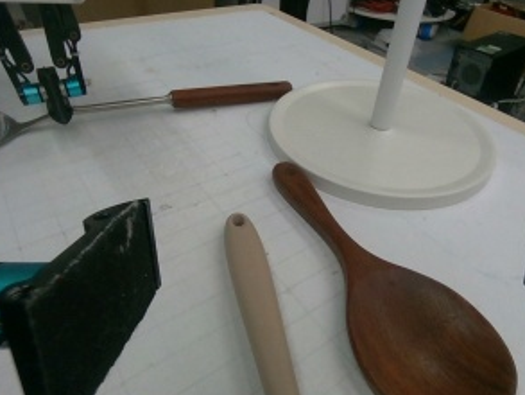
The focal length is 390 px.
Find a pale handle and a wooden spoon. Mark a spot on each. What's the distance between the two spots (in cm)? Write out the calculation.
Pale handle: at (260, 313), depth ~ 19.7 cm
Wooden spoon: at (404, 320), depth ~ 20.0 cm
Difference in the image plane ~ 7.3 cm
Depth difference = 20.0 - 19.7 = 0.3 cm
Distance = sqrt(difference in the image plane**2 + depth difference**2) = sqrt(7.3**2 + 0.3**2) = 7.3 cm
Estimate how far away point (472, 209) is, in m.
0.296
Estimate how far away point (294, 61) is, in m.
0.505
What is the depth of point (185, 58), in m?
0.489
